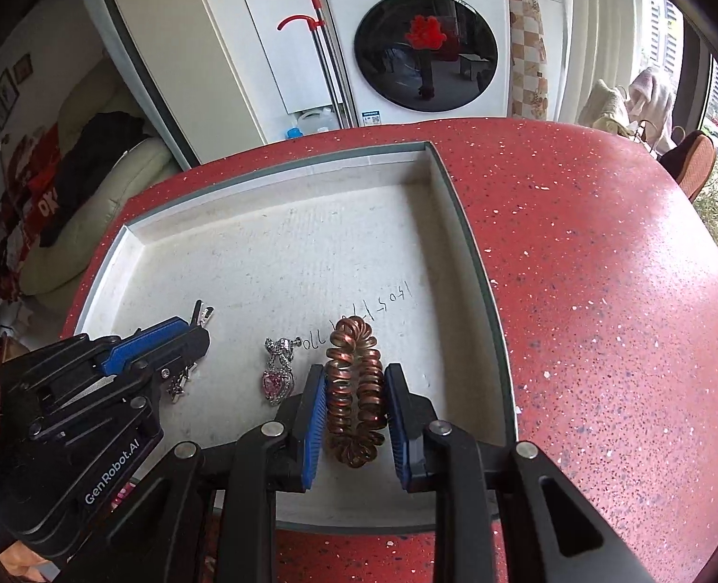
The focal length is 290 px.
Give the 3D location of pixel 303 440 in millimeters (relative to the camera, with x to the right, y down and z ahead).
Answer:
(-15, 39, 69)

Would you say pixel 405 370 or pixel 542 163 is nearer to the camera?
pixel 405 370

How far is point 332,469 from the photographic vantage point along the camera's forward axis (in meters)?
0.112

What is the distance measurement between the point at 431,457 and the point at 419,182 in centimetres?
18.2

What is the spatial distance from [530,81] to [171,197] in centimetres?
122.8

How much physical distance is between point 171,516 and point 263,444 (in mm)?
33

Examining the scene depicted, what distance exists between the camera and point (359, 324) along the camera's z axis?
12.6cm

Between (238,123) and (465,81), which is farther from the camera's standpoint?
(465,81)

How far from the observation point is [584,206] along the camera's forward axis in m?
0.169

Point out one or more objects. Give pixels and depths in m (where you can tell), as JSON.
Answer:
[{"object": "coppery spiral hair tie", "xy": [354, 394]}, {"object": "shallow white felt-lined tray", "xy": [474, 261], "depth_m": 0.123}, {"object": "red speckled table", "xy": [621, 309]}, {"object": "pink heart-shaped crystal pendant", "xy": [278, 380], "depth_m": 0.131}]

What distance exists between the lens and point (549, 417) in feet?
0.353

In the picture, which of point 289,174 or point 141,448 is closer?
point 141,448

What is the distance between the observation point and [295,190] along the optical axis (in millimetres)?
208

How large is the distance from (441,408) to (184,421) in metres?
0.140

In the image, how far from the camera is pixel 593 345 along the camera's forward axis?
0.119 meters

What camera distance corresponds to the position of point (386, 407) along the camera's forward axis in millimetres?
101

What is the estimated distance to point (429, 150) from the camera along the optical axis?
0.573ft

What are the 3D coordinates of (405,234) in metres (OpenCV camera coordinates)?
(0.029, -0.035, 0.176)
